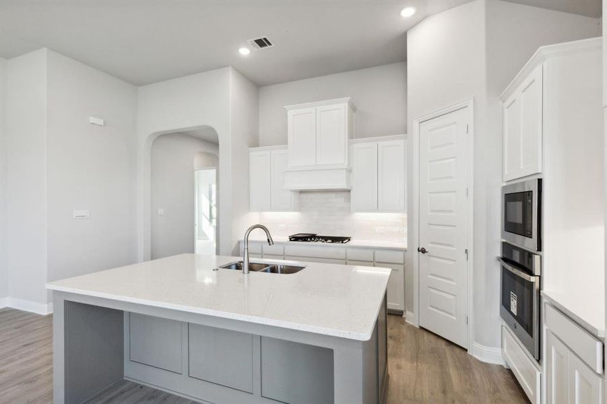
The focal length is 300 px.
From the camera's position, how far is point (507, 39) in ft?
8.74

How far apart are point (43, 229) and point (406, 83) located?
200 inches

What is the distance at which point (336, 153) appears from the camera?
4.04 meters

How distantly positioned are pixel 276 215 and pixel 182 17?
2.90 m

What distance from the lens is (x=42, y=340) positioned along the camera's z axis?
120 inches

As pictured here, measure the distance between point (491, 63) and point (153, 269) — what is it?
333 centimetres

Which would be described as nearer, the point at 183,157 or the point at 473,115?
the point at 473,115

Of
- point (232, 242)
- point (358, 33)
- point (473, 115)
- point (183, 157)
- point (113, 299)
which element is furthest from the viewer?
point (183, 157)

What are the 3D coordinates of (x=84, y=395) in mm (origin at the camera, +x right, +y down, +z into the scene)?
(-1483, 1312, 2037)

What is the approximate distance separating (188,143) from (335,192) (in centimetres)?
369

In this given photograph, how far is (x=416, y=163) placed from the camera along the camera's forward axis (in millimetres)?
3346

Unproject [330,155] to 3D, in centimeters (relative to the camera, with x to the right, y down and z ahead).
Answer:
(36, -62, 407)

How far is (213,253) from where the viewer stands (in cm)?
710

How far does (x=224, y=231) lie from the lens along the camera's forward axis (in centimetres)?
430

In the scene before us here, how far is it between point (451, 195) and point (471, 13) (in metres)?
1.70

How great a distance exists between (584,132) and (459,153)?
1.07 metres

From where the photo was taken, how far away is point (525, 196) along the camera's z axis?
6.66ft

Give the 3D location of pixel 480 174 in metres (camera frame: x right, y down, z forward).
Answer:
(1.58, -0.25, 2.69)

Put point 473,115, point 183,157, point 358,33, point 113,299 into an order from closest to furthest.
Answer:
point 113,299
point 473,115
point 358,33
point 183,157

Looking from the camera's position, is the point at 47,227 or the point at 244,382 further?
the point at 47,227

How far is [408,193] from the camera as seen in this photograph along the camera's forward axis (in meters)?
3.51

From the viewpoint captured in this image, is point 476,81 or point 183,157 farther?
point 183,157
